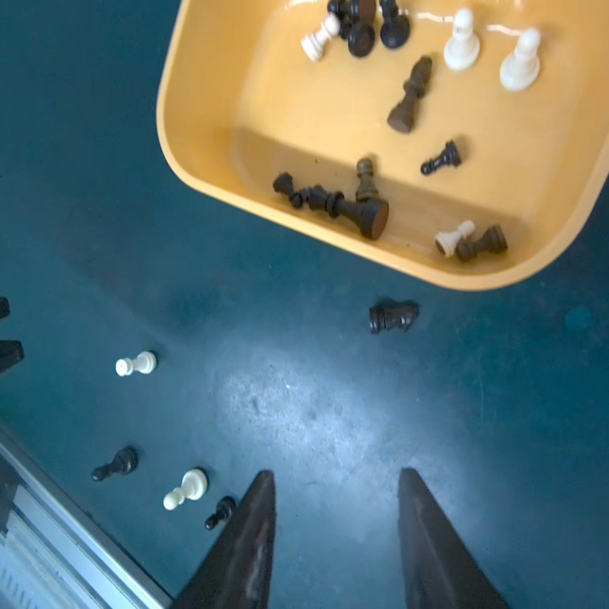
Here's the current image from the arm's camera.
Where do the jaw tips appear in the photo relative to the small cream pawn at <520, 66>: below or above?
below
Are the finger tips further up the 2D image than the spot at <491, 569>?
yes
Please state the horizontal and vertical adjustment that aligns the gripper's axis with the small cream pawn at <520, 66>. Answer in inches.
4.4 in right, 4.4 in up
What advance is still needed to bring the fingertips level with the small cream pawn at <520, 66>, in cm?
17.1 cm
